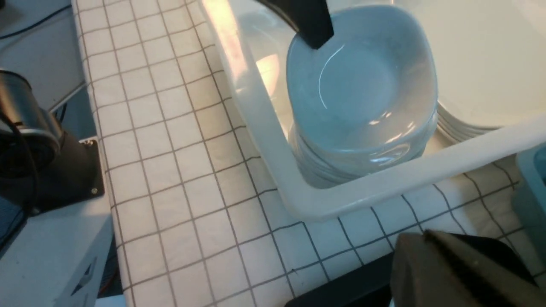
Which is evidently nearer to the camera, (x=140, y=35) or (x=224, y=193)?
(x=224, y=193)

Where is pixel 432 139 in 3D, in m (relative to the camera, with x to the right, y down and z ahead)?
(0.180, -0.025, 0.461)

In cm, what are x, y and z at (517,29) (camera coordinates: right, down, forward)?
(29.4, -16.4, 48.3)

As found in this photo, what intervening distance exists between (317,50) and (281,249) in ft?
0.694

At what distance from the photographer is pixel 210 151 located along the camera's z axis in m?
0.481

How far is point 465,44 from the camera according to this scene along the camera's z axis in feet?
1.572

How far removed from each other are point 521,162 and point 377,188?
0.525ft

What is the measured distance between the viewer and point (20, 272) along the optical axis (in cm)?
44.6

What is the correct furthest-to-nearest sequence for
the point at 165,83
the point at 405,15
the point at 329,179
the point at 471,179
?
the point at 165,83 > the point at 471,179 > the point at 329,179 > the point at 405,15

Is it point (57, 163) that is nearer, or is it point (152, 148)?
point (57, 163)

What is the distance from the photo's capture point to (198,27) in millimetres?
574

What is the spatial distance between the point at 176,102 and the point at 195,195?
138 mm

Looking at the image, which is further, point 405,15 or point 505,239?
point 505,239

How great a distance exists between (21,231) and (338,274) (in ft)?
1.227

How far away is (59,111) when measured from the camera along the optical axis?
27.32 inches

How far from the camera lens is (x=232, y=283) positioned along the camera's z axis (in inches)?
16.10

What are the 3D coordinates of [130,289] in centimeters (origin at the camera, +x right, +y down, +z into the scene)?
(-15.9, 13.7, 41.1)

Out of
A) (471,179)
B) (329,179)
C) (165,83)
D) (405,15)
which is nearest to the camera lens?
(405,15)

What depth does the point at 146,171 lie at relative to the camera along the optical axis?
1.549 feet

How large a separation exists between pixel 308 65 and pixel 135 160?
10.10 inches

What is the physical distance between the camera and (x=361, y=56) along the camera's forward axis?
0.360 metres

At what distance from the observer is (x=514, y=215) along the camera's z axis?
429 mm

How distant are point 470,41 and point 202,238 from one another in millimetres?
401
